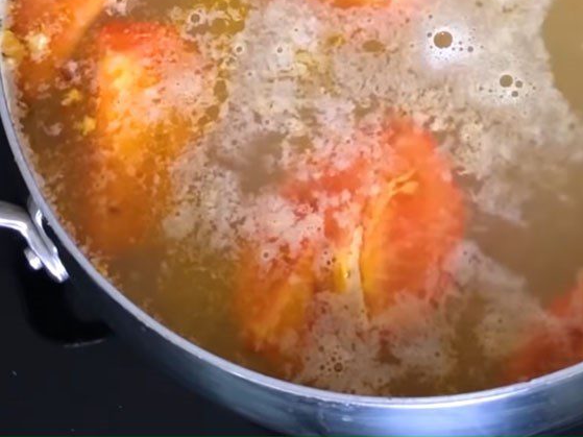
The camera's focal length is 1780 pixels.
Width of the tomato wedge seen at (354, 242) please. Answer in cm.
4.5 centimeters.
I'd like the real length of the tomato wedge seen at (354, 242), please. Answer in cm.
6.8 centimeters.
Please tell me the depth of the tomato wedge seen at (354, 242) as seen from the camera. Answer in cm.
45.6 centimeters.
